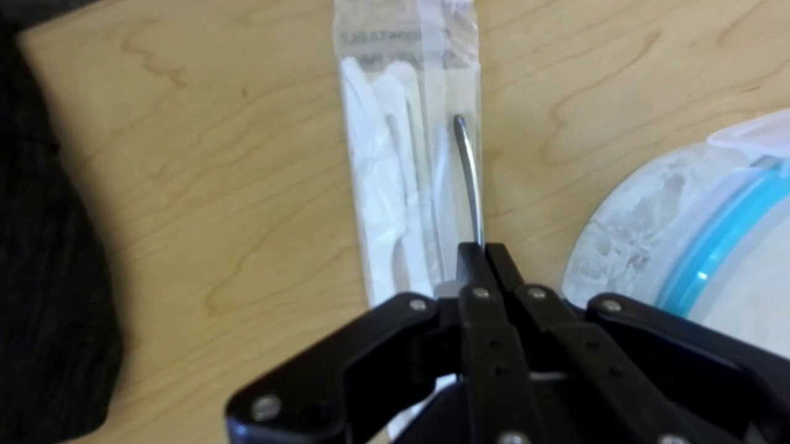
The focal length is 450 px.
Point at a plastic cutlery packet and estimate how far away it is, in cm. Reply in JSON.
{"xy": [404, 39], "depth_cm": 17.3}
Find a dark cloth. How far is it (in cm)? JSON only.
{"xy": [58, 319], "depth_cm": 15.3}
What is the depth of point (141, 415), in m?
0.20
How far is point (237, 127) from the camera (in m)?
0.17
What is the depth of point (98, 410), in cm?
17.0
